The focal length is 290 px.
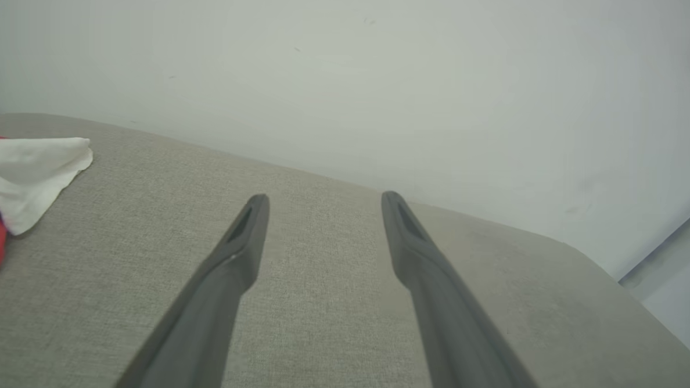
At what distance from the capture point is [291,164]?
628 millimetres

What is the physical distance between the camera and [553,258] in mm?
525

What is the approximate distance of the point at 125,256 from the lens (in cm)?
22.5

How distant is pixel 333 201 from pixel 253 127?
28.4 centimetres

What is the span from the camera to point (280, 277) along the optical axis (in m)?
0.262

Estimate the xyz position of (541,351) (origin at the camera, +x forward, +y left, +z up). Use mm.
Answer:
(305, -208, -168)

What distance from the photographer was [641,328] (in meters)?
0.437

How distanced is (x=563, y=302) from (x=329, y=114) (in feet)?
1.629

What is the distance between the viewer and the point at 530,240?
56.1 cm

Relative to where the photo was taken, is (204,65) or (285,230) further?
(204,65)

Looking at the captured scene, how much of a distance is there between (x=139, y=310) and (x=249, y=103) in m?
0.441

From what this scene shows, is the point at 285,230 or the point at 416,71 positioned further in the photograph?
the point at 416,71

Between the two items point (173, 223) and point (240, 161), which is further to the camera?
point (240, 161)

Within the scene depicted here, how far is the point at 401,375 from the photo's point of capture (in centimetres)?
23.0

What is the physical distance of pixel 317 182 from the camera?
443 mm

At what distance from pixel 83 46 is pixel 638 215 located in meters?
1.487

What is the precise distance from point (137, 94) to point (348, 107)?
0.406 meters

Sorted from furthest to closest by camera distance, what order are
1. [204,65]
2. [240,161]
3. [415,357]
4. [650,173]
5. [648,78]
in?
[650,173], [648,78], [204,65], [240,161], [415,357]

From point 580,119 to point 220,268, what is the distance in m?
0.862

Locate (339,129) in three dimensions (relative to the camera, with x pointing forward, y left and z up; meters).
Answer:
(0.601, 0.012, 0.136)

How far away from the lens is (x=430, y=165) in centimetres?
67.6

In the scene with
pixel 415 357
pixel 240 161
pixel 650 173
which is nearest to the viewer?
pixel 415 357

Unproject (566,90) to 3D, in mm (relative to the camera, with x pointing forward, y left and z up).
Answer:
(622, -494, 231)
